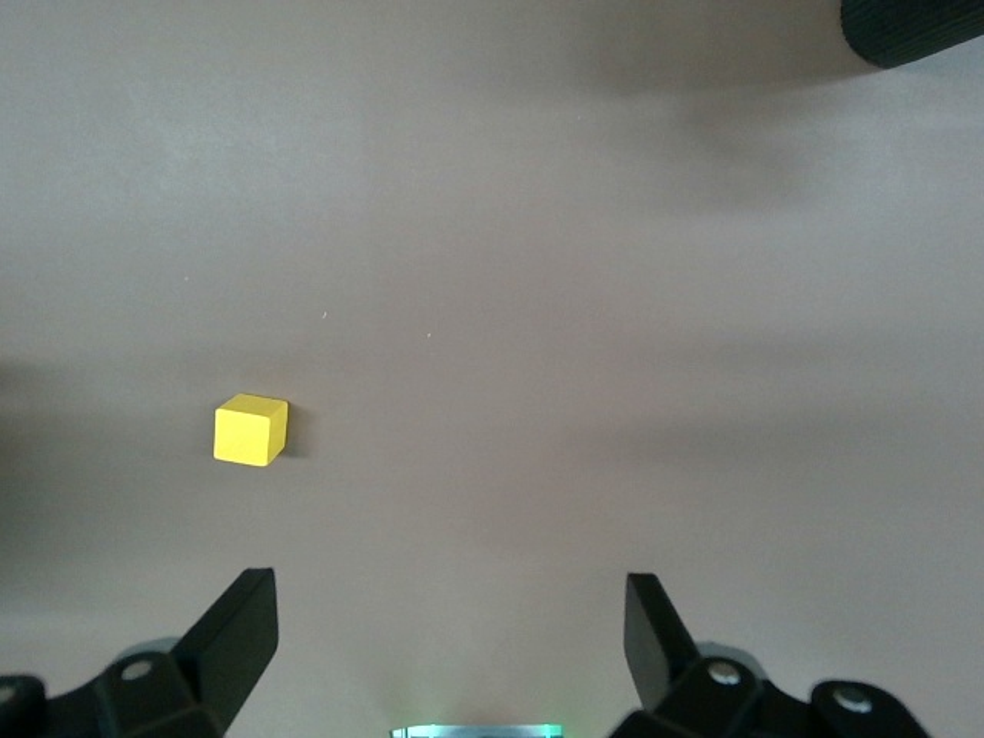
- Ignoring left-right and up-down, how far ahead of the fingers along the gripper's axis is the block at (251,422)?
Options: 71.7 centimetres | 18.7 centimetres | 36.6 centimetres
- 36.6 centimetres
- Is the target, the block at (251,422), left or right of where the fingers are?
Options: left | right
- left
